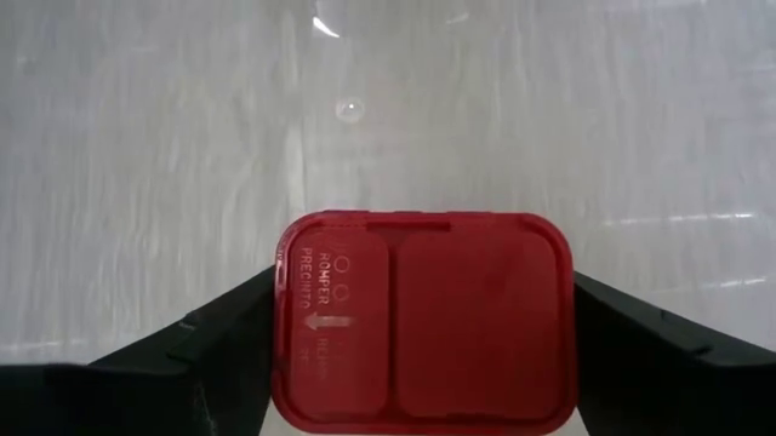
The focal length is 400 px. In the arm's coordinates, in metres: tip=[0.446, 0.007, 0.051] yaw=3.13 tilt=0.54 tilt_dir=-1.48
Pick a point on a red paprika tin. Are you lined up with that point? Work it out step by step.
Red paprika tin: pixel (422, 321)
Spot straight below the gripper: (423, 283)
Gap right in the image ~ -0.001 m
Gap up in the image ~ -0.008 m
Image right, in the arm's axes = (cos(yaw), sin(yaw)) = (cos(3.13), sin(3.13)) = (-1.000, 0.012)
Image up, in the arm's axes = (-sin(yaw), cos(yaw)) = (-0.012, -1.000)
Move = gap right * image right + gap up * image up = -0.001 * (-1.000, 0.012) + (-0.008) * (-0.012, -1.000) = (0.001, 0.008) m
Goal = tip + move = (0.446, 0.007) + (0.001, 0.008) = (0.447, 0.015) m
Length of the move = sqrt(0.001**2 + 0.008**2) = 0.008 m
Lined up (within 0.02 m)? 0.008 < 0.02, so yes
